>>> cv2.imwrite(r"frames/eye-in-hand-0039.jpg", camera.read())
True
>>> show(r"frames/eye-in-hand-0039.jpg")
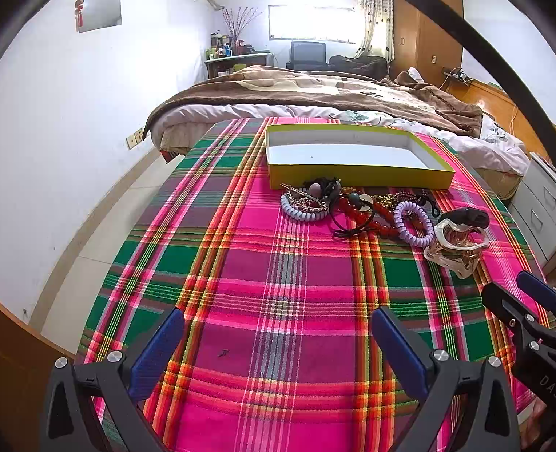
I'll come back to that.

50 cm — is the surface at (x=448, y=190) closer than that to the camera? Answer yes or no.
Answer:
yes
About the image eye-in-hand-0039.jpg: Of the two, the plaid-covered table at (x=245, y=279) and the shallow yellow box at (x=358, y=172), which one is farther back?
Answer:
shallow yellow box
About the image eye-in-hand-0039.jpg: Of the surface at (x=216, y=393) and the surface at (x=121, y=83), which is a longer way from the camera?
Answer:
surface at (x=121, y=83)
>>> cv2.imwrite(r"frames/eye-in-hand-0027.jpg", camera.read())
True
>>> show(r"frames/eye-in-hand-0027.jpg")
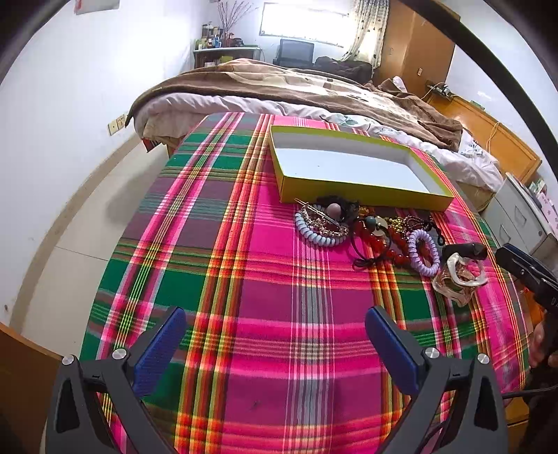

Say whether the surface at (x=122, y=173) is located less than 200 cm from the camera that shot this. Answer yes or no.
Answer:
yes
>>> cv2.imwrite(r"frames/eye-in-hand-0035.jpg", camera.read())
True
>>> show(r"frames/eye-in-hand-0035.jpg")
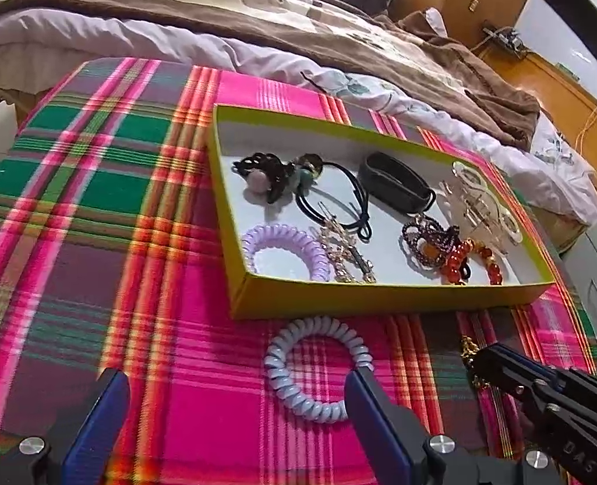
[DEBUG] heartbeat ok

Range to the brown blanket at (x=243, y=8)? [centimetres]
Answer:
84.3
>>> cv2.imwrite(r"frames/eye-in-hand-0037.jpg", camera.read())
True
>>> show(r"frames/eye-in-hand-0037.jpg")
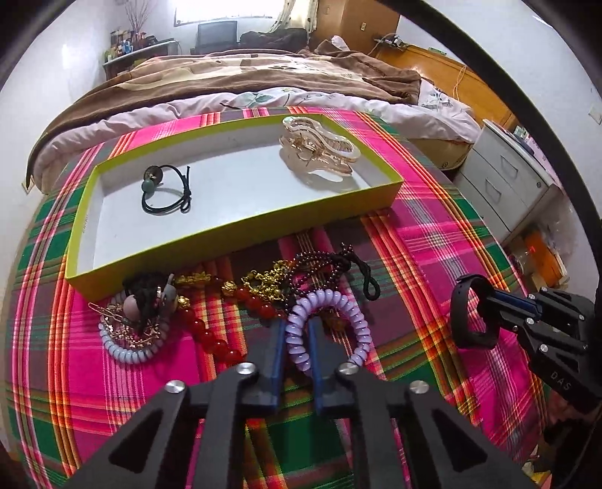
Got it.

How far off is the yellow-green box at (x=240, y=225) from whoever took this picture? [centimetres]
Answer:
13.7
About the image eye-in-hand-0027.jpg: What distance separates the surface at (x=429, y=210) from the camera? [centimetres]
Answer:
26.5
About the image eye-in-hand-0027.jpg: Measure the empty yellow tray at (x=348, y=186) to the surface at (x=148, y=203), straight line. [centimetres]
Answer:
22.3
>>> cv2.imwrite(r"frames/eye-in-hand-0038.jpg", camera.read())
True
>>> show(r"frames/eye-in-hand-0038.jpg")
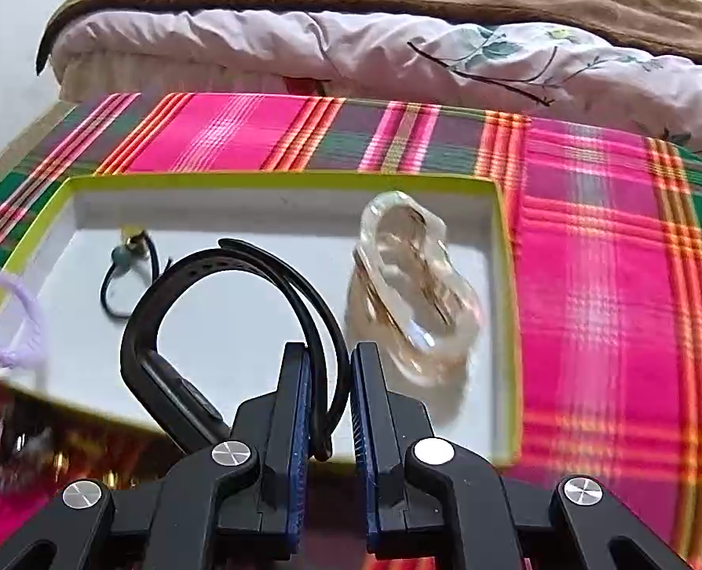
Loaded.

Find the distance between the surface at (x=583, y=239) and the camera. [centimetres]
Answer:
26.0
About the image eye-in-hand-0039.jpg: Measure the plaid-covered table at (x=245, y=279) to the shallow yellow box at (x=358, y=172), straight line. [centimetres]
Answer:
18.1
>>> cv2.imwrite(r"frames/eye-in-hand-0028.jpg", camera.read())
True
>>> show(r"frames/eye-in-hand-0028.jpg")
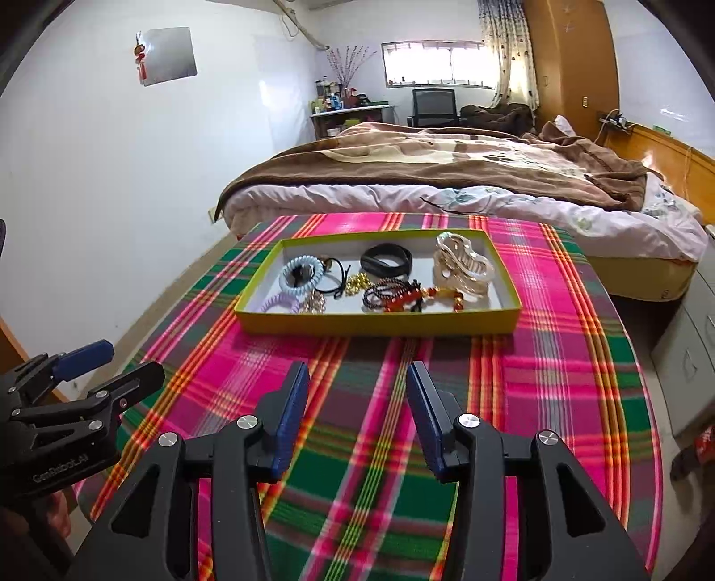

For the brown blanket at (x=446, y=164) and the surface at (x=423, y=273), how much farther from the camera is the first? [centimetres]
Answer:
51.7
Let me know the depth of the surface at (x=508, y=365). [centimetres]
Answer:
20.7
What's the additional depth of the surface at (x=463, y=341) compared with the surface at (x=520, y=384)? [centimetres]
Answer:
4.7
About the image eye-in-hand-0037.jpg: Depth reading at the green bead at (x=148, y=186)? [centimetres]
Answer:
17.6
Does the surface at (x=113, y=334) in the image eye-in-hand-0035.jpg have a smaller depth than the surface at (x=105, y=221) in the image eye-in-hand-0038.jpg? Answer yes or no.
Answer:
yes
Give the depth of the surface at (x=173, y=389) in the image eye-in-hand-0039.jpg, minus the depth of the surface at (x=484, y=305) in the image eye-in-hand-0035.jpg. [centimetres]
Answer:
-12.6
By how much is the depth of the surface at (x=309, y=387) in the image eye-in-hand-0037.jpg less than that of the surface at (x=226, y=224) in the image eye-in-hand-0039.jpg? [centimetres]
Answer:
11.1
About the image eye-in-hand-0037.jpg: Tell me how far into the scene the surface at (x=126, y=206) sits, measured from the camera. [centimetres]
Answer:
17.0
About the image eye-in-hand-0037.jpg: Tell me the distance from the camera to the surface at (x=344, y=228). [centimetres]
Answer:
18.8
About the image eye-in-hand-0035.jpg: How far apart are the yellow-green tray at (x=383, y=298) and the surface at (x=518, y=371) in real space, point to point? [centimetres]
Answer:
9.6
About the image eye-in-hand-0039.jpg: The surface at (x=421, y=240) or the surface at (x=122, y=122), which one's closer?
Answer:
surface at (x=421, y=240)
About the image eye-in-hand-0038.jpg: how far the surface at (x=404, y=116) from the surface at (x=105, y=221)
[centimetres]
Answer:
23.1
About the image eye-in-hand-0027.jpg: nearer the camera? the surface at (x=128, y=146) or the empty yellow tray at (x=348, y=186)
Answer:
empty yellow tray at (x=348, y=186)
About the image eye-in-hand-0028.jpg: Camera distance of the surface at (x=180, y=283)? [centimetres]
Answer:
131.2
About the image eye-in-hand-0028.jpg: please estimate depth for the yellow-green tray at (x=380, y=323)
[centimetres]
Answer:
24.1
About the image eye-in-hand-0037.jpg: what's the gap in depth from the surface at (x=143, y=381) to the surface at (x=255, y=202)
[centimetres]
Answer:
8.5
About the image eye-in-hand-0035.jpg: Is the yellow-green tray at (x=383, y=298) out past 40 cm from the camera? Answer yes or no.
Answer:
no
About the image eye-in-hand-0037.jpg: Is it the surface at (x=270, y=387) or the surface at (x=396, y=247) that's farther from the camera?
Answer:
surface at (x=396, y=247)
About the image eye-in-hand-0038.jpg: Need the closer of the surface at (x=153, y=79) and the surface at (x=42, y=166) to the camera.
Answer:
surface at (x=42, y=166)
